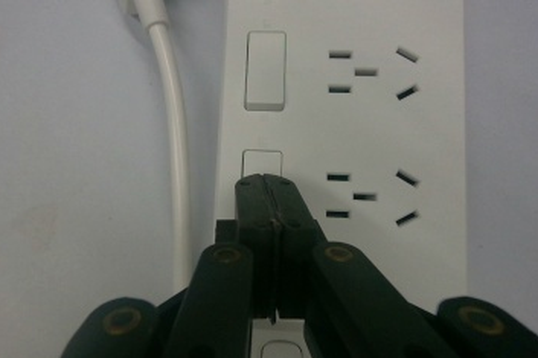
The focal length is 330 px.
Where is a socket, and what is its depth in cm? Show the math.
Position in the image: (365, 133)
Edges: (218, 156), (464, 156)
Size in the image = 464 − 218 = 246 px
Physical size ≈ 8.4 cm
Distance = focal length × physical size ÷ size in the image = 330 × 8.4 ÷ 246 = 11.3 cm
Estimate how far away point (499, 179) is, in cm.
13.3
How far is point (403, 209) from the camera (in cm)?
11.2
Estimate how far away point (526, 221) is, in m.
0.131
